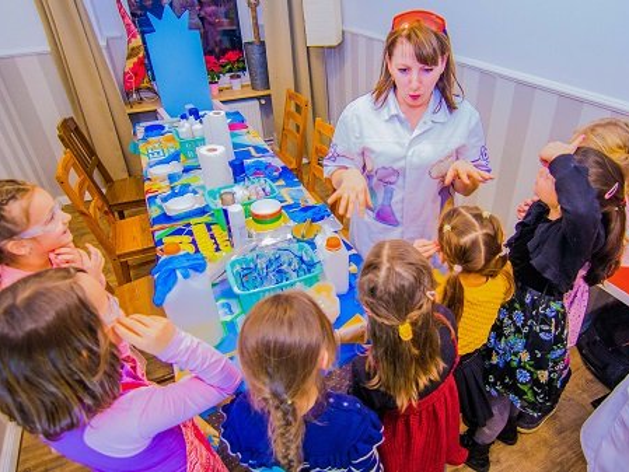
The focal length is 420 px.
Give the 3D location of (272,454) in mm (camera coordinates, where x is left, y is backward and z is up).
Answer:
(86, -909, -464)

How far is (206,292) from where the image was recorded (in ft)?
3.65

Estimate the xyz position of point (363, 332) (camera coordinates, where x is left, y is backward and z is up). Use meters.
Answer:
(-0.14, -1.18, -0.27)

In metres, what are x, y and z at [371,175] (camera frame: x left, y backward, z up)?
(-0.21, -1.50, 0.22)

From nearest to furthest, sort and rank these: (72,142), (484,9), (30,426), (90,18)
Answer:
(30,426) → (484,9) → (72,142) → (90,18)

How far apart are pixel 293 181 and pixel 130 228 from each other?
3.19 feet

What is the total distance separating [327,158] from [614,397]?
46.6 inches

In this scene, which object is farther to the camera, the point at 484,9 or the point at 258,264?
the point at 484,9

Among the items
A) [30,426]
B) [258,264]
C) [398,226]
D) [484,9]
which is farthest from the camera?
[484,9]

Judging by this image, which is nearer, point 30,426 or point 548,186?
point 30,426

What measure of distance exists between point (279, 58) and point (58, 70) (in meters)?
1.52

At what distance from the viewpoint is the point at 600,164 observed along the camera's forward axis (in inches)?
38.2

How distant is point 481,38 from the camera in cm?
202

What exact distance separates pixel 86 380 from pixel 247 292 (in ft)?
1.59

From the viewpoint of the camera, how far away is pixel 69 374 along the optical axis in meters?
0.75

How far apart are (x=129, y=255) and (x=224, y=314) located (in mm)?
1104

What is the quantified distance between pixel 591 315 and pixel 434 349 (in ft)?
4.60

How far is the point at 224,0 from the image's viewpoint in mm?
3310

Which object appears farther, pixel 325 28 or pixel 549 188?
pixel 325 28

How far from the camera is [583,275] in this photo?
120 centimetres

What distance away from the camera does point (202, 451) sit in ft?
3.58

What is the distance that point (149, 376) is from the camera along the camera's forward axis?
6.41 feet

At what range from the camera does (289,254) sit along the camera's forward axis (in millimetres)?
1315
